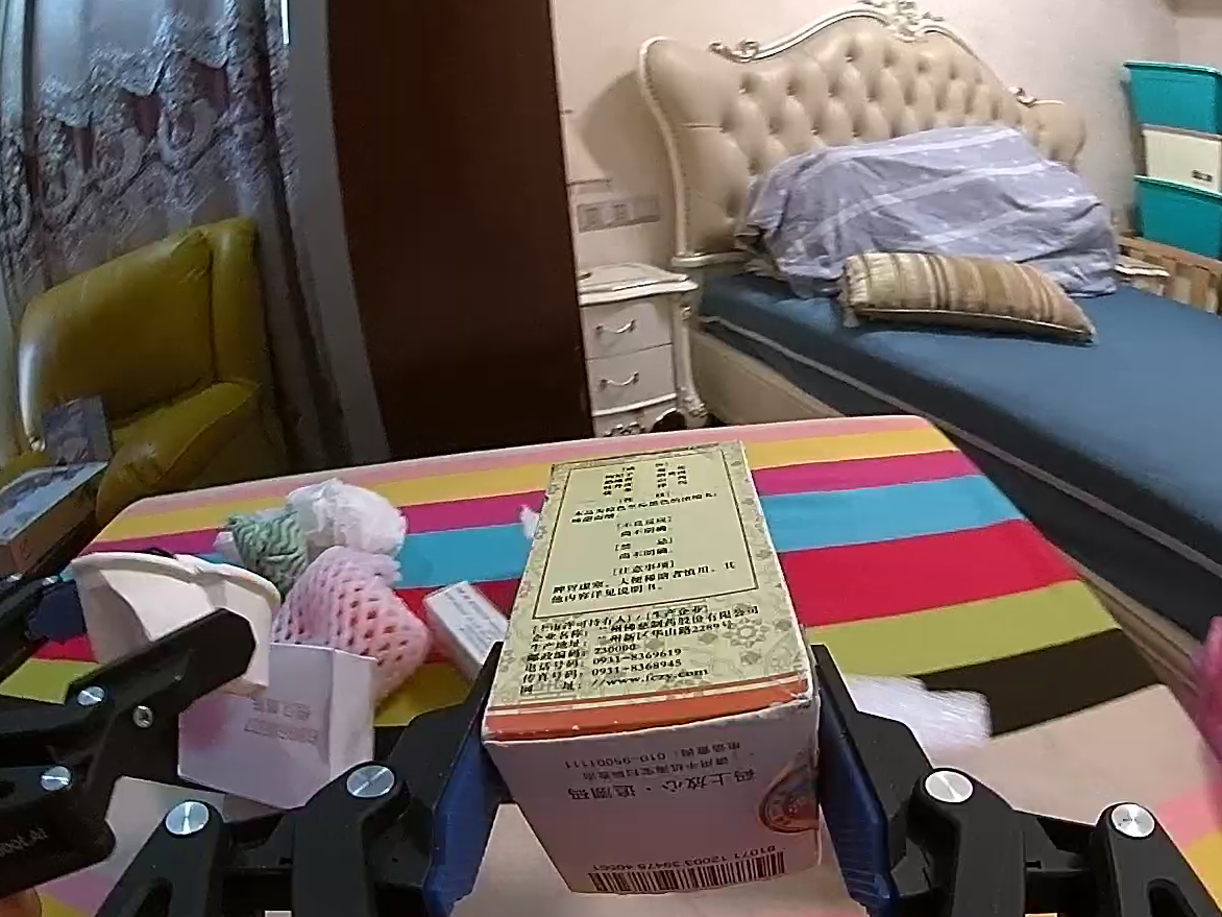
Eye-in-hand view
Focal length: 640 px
For my lab report, what is the width of the beige cardboard box @ (x=653, y=705) (cm)? Roughly is fine. Tell me briefly.
=> roughly 5 cm
